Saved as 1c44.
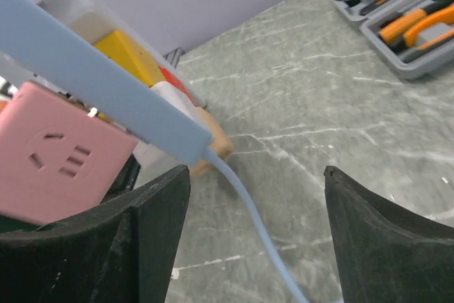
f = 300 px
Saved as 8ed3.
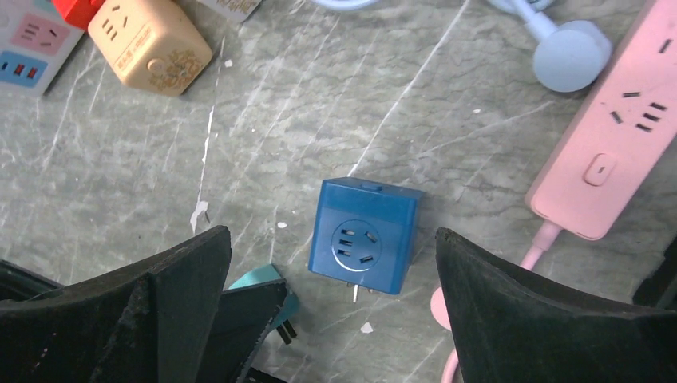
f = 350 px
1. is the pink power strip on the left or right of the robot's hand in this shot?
right
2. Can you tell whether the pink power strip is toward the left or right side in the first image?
left
